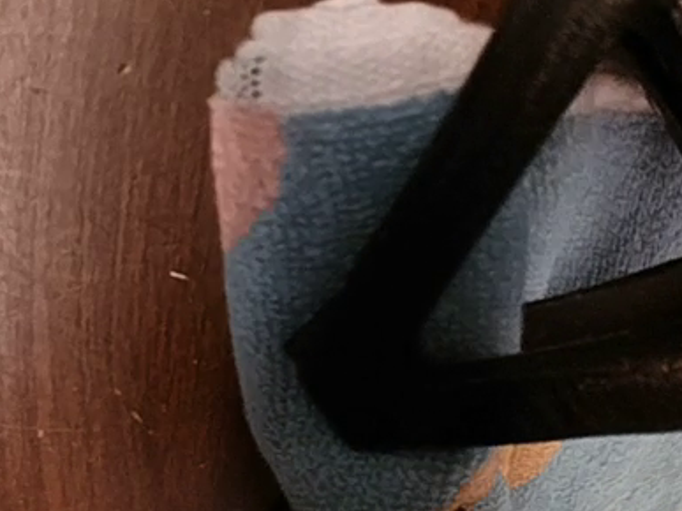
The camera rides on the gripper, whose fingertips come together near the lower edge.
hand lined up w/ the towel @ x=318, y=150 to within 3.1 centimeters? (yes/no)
no
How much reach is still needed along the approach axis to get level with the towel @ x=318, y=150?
0.7 centimeters
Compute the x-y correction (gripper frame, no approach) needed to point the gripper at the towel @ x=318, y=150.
0.6 centimeters to the left and 6.1 centimeters up
